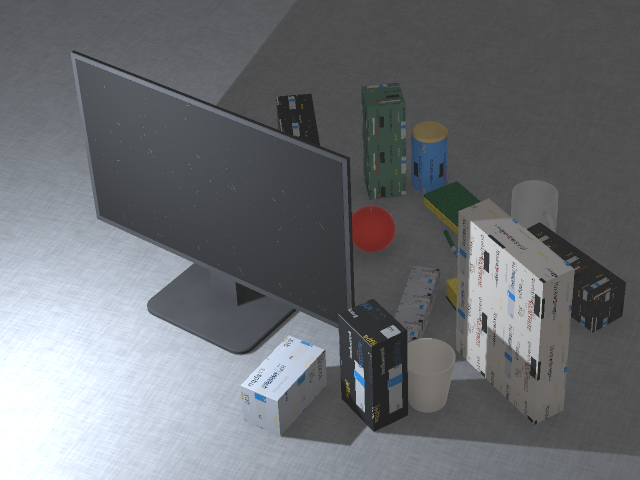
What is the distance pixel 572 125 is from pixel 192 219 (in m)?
0.860

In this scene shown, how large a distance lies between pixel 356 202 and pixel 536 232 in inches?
14.57

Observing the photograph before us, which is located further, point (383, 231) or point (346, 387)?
point (383, 231)

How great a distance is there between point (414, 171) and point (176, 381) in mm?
637

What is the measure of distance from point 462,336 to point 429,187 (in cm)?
43.7

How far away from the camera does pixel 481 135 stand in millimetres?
3006

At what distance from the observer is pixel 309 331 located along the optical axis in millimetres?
2579

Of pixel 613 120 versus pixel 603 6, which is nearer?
pixel 613 120

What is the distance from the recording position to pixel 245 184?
7.935ft

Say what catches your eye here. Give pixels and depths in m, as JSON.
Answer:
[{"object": "box", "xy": [513, 309], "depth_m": 2.316}, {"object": "mug", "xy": [535, 204], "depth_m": 2.774}]

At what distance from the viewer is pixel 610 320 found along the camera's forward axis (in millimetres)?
2562

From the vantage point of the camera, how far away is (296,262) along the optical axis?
2445 millimetres

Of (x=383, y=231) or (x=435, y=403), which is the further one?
(x=383, y=231)

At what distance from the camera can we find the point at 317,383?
8.022ft

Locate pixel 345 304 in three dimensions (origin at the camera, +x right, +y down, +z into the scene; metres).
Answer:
(0.040, 0.100, 2.426)

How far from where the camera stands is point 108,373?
251.8 cm

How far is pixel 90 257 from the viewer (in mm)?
2756

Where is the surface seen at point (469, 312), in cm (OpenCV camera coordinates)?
(23.4, 11.3, 244.1)
